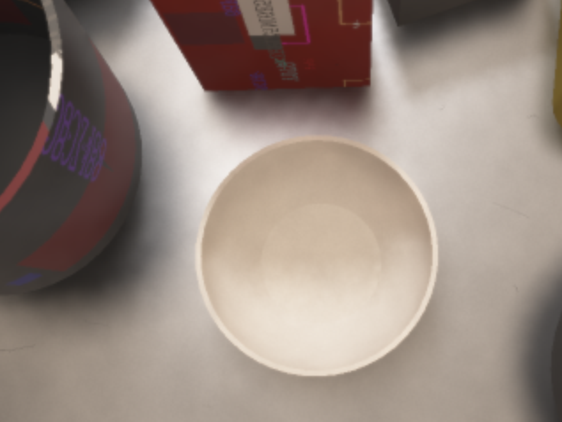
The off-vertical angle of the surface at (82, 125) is 2 deg.
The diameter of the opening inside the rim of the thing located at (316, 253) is 0.08 m.
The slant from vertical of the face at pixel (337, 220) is 90 deg.
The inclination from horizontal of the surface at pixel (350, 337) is 49 deg.
